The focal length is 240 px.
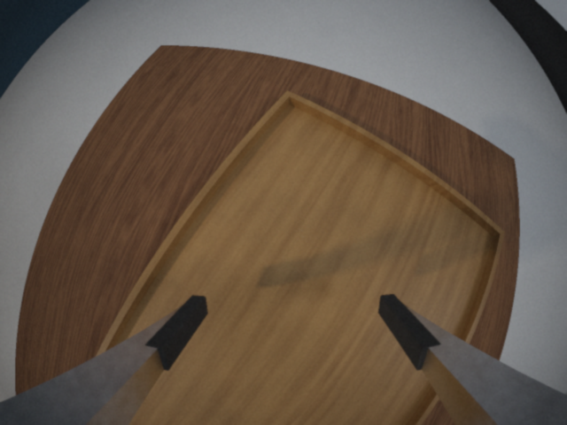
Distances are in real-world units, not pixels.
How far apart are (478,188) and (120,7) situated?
1.992 feet

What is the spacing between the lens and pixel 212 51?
0.191 metres

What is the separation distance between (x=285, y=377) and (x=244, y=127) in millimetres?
161

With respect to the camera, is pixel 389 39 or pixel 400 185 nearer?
pixel 400 185

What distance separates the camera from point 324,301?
125 mm

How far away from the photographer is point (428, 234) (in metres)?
0.136

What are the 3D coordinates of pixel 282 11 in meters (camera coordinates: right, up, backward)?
(-0.002, 0.241, -0.219)

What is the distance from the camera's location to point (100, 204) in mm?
144

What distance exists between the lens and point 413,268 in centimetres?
13.0

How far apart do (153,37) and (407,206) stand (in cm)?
32.2

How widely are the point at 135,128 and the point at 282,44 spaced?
0.506 ft

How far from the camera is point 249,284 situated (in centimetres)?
12.7

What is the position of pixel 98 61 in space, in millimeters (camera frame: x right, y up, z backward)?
(-238, 195, -204)

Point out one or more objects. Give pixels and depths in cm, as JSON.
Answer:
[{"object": "tray", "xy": [310, 279], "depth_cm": 12.8}]

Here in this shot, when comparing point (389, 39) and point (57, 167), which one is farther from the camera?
point (389, 39)

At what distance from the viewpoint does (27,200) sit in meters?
0.147

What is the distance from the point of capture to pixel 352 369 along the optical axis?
0.112 m

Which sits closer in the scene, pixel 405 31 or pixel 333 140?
pixel 333 140
